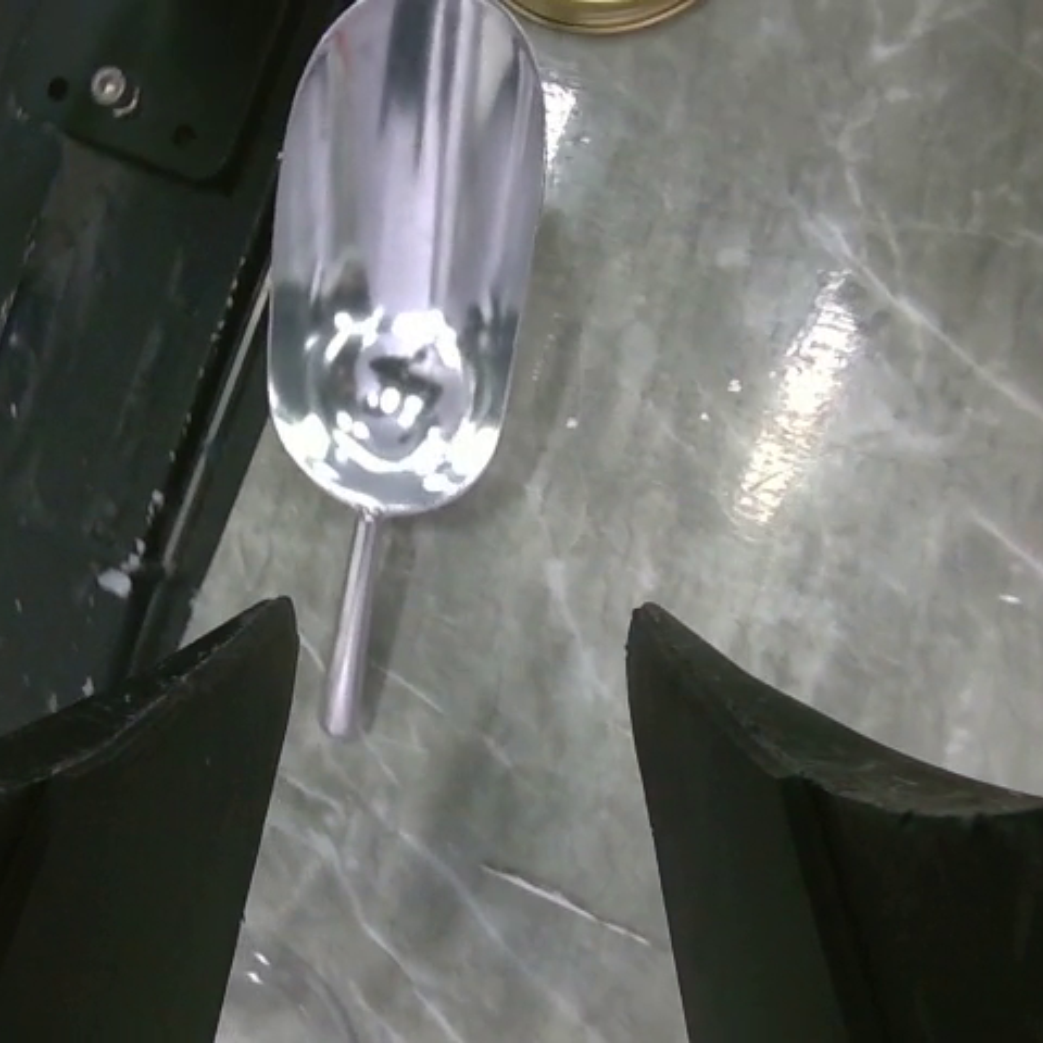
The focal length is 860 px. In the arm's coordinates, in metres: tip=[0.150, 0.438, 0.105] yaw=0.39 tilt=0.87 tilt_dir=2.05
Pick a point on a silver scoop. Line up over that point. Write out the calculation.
Silver scoop: at (409, 194)
Going straight down, the gripper lands at: (506, 580)
Error right in the image ~ -0.016 m
Error up in the image ~ 0.090 m
Image right, in the arm's axes = (cos(yaw), sin(yaw)) = (cos(0.39), sin(0.39)) = (0.925, 0.380)
Image up, in the arm's axes = (-sin(yaw), cos(yaw)) = (-0.380, 0.925)
Move = error right * image right + error up * image up = -0.016 * (0.925, 0.380) + 0.090 * (-0.380, 0.925) = (-0.049, 0.077) m
New position = tip + move = (0.150, 0.438) + (-0.049, 0.077) = (0.101, 0.515) m
Distance to move = sqrt((-0.049)**2 + 0.077**2) = 0.091 m
Lined up before moving (within 0.02 m)? 0.091 >= 0.02, so no
